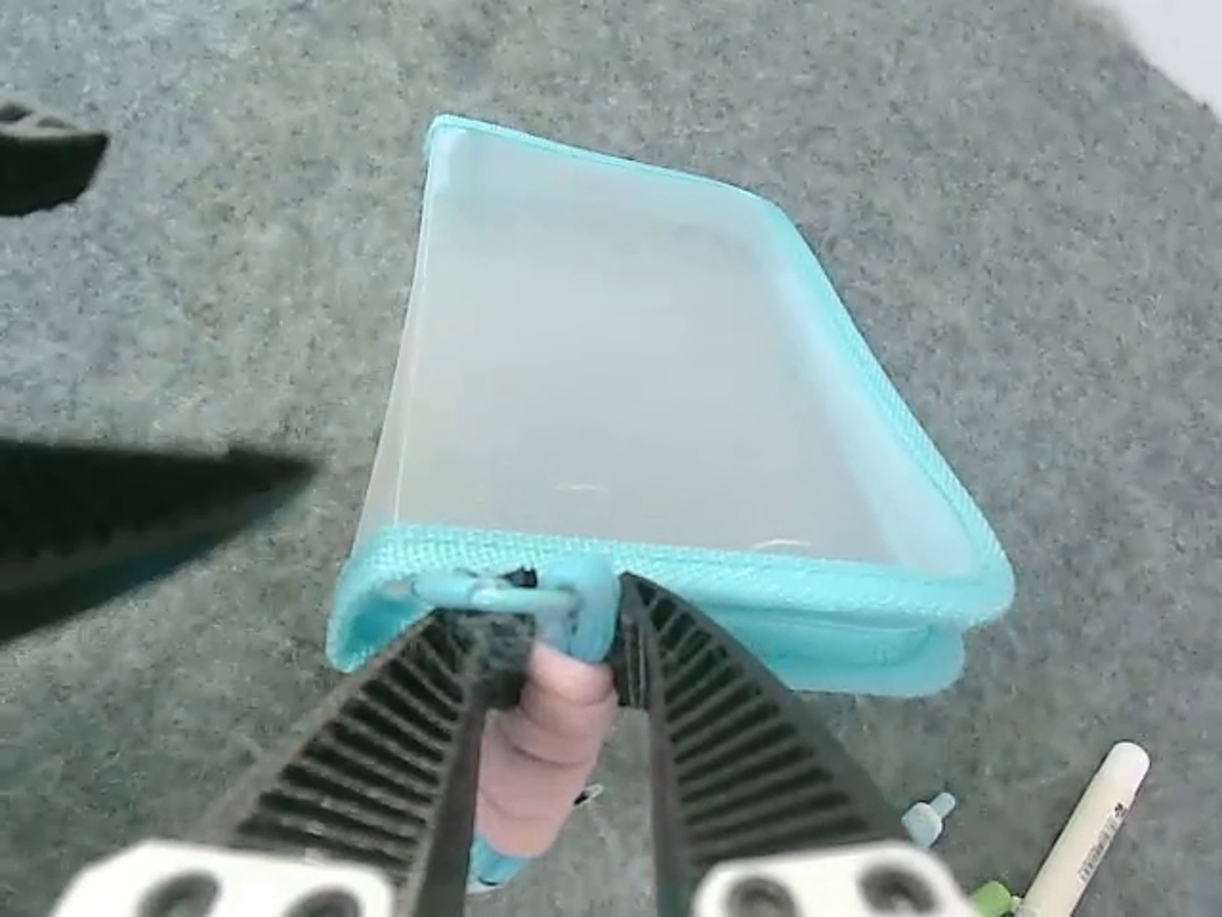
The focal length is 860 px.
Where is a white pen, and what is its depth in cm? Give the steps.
Position in the image: (1089, 822)
Endpoints: (1066, 824), (1108, 848)
Apparent size = √((1108 - 1066)² + (848 - 824)²) = 48 px
Real size ≈ 1.5 cm
Distance from the camera = focal length · real size / apparent size = 860 · 1.5 / 48 = 26.9 cm
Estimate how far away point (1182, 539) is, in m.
0.301
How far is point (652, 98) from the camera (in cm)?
34.2
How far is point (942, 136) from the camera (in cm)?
34.3
